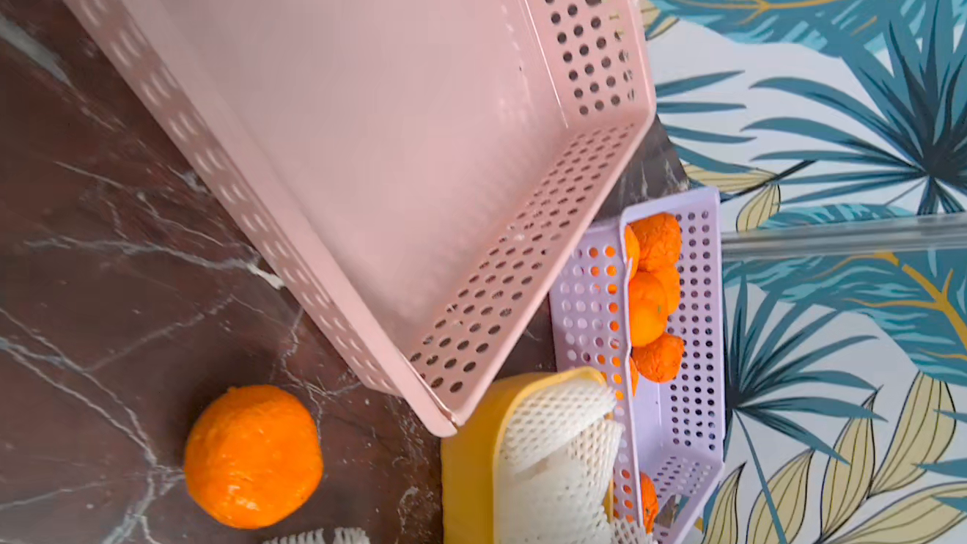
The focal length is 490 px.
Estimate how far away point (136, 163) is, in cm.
21.9
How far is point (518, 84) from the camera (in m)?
0.407
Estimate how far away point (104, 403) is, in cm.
21.6
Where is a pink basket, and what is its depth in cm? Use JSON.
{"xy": [380, 66], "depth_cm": 30.8}
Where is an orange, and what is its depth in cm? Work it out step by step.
Position in the image: (252, 463)
Edges: (206, 409), (301, 504)
Size in pixels = sqrt((301 - 206)^2 + (504 - 409)^2) = 134 px
Real size: about 6.1 cm
Distance from the camera = focal length * real size / size in pixels = 490 * 6.1 / 134 = 22.3 cm
